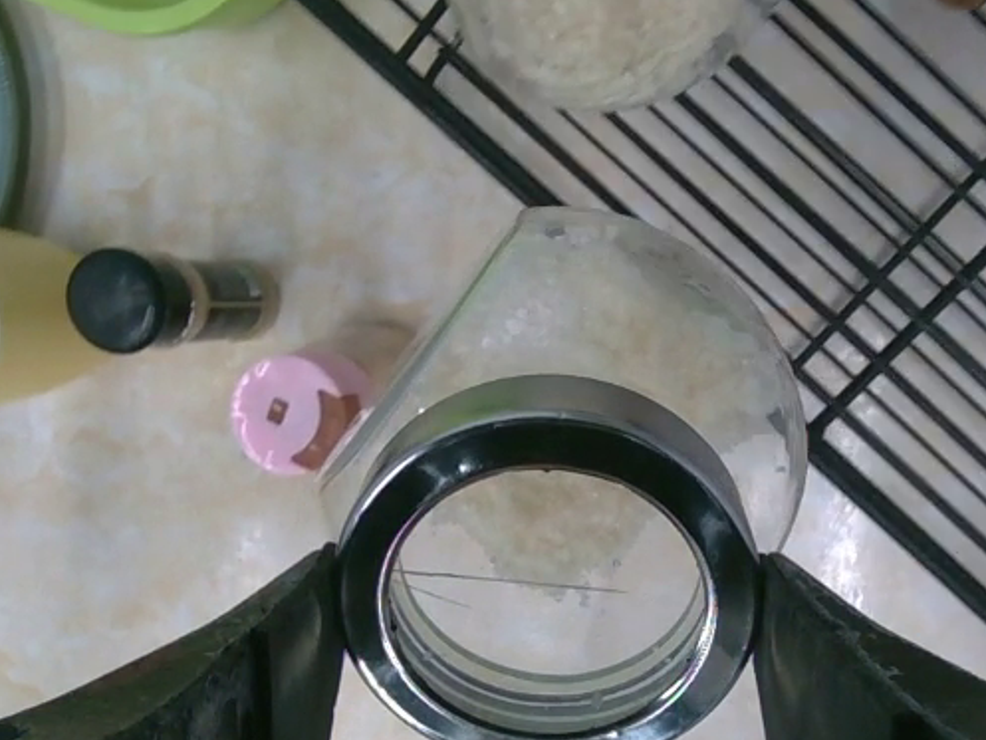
Q1. The black-lidded spice jar lands on which side, left or right, if the image is flipped side-to-side?
A1. Right

Q2. For a person standing where the camera is and facing the same way, which hand, right or left, is farther from the black-lidded spice jar?
A2. Right

